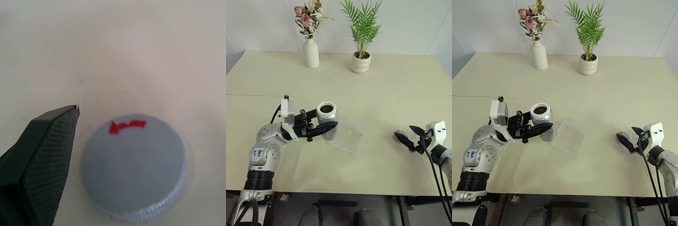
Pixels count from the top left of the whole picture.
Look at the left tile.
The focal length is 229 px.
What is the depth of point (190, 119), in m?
0.12
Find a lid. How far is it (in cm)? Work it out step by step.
Position in the image: (133, 166)
Endpoints: (79, 167), (186, 167)
Span in pixels = 186 − 79 = 107 px
Actual span ≈ 4.7 cm
Distance from the camera = focal length × actual span / span in pixels = 229 × 4.7 / 107 = 10.1 cm
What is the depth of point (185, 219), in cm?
8.6
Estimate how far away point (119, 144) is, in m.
0.11
